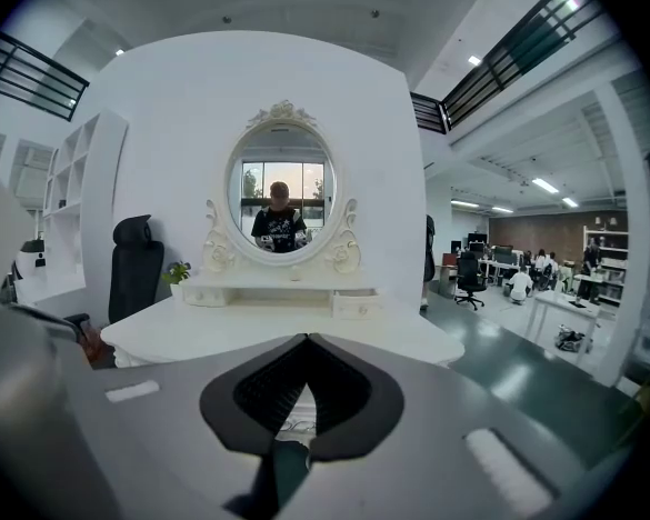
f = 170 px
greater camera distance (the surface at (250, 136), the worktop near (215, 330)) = the surface at (250, 136)
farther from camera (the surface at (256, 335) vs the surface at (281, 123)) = the surface at (281, 123)
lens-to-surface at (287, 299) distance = 66 centimeters
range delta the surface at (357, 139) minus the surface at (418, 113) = -144 centimeters
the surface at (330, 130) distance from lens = 60 centimeters
